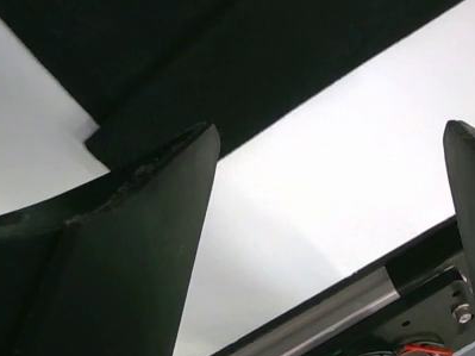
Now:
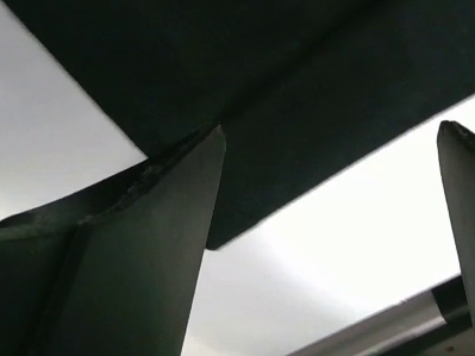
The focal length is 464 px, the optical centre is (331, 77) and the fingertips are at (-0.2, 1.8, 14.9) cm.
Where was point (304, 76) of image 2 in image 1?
[230, 23]
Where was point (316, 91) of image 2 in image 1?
[243, 38]
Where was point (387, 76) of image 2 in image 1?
[309, 24]
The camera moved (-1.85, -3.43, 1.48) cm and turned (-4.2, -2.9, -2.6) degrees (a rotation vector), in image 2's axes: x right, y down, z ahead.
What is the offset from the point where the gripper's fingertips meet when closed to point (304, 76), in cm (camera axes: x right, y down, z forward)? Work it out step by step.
Match in image 1: (230, 23)
Lens distortion: small
With the camera's turn undone = (230, 23) rotated by (4.2, 2.9, 2.6) degrees = (257, -15)
Parallax in y = -15 - 76 = -91 px
Pixels from centre = -15 - 77 = -92 px
Depth = (focal length * move down - pixels from centre * move ahead) / parallax = (464 * (-3.43) - (-92) * 1.48) / (-91) = (-1591.52 - (-136.16)) / (-91) = -1455.36 / (-91) = 16.0 cm
Right of the camera = (x - centre x) * depth / focal length = (304 - 331) * 16.0 / 464 = -0.9 cm
Down from the camera = (y - centre y) * depth / focal length = (76 - 77) * 16.0 / 464 = 0.0 cm
From the fingertips = (right, down, depth) - fingertips = (-0.9, 0.0, 16.0) - (-0.2, 1.8, 14.9) = (-0.7, -1.8, 1.1) cm
Between the fingers? no
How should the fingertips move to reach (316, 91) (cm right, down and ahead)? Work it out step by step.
Match in image 1: (243, 38)
Lens distortion: small
With the camera's turn undone = (243, 38) rotated by (4.2, 2.9, 2.6) degrees = (269, 0)
Parallax in y = 0 - 91 = -91 px
Pixels from centre = 0 - 77 = -77 px
Depth = (focal length * move down - pixels from centre * move ahead) / parallax = (464 * (-3.43) - (-77) * 1.48) / (-91) = (-1591.52 - (-113.96)) / (-91) = -1477.56 / (-91) = 16.2 cm
Right of the camera = (x - centre x) * depth / focal length = (316 - 331) * 16.2 / 464 = -0.5 cm
Down from the camera = (y - centre y) * depth / focal length = (91 - 77) * 16.2 / 464 = 0.5 cm
From the fingertips = (right, down, depth) - fingertips = (-0.5, 0.5, 16.2) - (-0.2, 1.8, 14.9) = (-0.3, -1.3, 1.3) cm
Between the fingers? no
